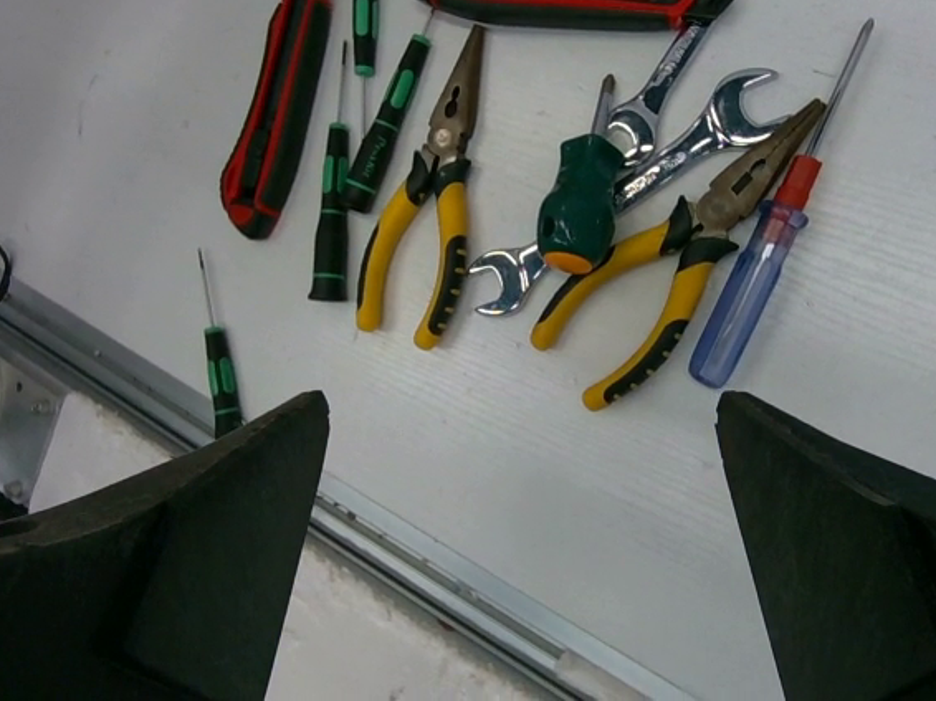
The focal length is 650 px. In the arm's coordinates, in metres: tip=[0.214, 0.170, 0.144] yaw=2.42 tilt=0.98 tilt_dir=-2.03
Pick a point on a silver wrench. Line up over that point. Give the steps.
Silver wrench: at (723, 126)
Going straight down, the gripper lands at: (646, 389)
Error right in the image ≈ 0.038 m
Error up in the image ≈ 0.114 m
Image right, in the arm's axes = (cos(yaw), sin(yaw)) = (cos(2.42), sin(2.42)) = (-0.751, 0.661)
Image up, in the arm's axes = (-sin(yaw), cos(yaw)) = (-0.661, -0.751)
Move = error right × image right + error up × image up = 0.038 × (-0.751, 0.661) + 0.114 × (-0.661, -0.751) = (-0.104, -0.060) m
Goal = tip + move = (0.214, 0.170) + (-0.104, -0.060) = (0.110, 0.110) m
Distance to move = √((-0.104)² + (-0.060)²) = 0.120 m
Lined up already (within 0.02 m)? 0.120 ≥ 0.02, so no
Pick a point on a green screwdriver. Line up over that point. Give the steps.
Green screwdriver: at (219, 361)
Going straight down, the gripper lands at: (646, 389)
Error right in the image ≈ -0.244 m
Error up in the image ≈ 0.015 m
Image right, in the arm's axes = (cos(yaw), sin(yaw)) = (cos(2.42), sin(2.42)) = (-0.751, 0.661)
Image up, in the arm's axes = (-sin(yaw), cos(yaw)) = (-0.661, -0.751)
Move = error right × image right + error up × image up = -0.244 × (-0.751, 0.661) + 0.015 × (-0.661, -0.751) = (0.173, -0.173) m
Goal = tip + move = (0.214, 0.170) + (0.173, -0.173) = (0.387, -0.003) m
Distance to move = √(0.173² + (-0.173)²) = 0.245 m
Lined up already (within 0.02 m)? 0.245 ≥ 0.02, so no
